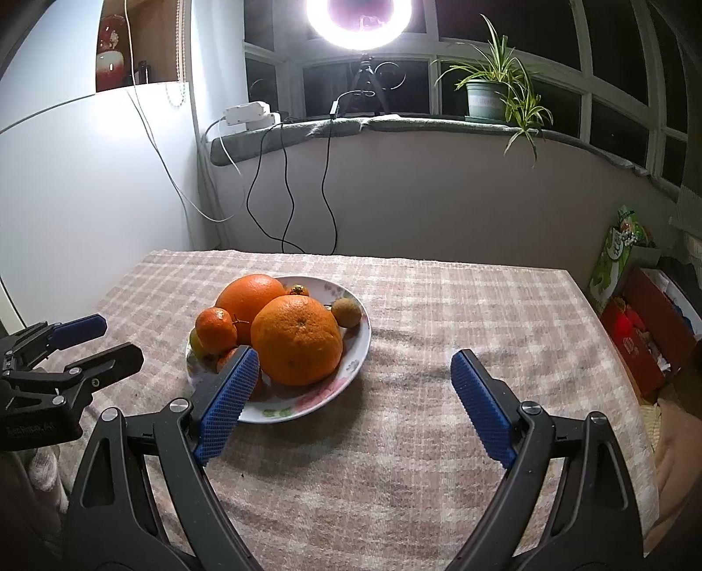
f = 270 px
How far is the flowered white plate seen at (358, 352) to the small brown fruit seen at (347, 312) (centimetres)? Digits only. 3.6
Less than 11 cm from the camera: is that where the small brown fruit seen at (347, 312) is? No
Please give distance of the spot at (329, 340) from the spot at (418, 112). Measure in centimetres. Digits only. 130.1
